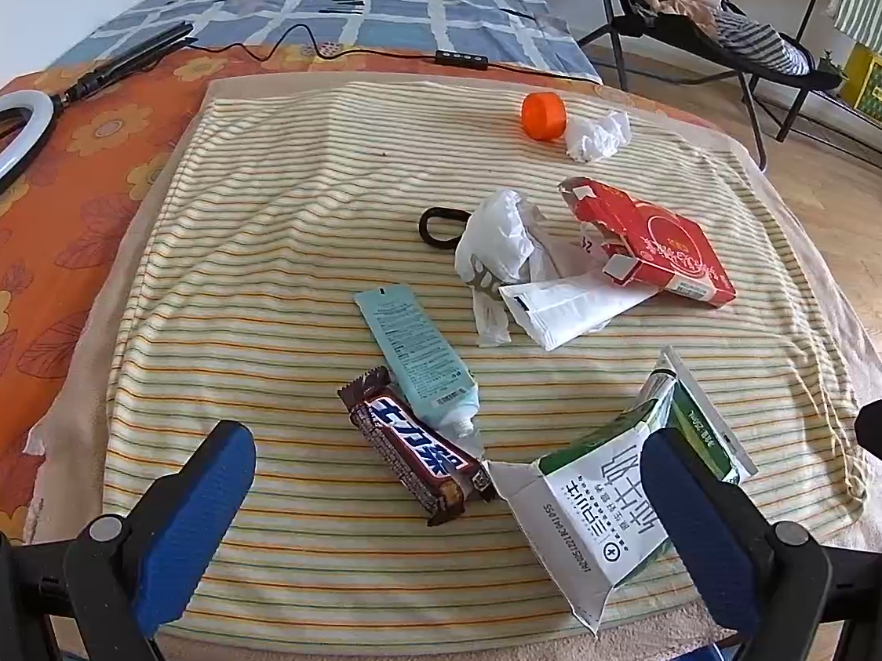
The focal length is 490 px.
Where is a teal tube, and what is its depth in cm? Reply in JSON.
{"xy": [418, 356], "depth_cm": 25.9}
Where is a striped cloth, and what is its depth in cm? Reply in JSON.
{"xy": [285, 238], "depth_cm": 30.6}
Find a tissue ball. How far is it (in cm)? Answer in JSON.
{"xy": [595, 136], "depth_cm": 40.5}
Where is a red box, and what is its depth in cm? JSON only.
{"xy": [661, 246], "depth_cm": 28.7}
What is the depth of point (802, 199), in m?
1.189
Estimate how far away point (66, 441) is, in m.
0.196
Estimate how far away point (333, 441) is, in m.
0.230
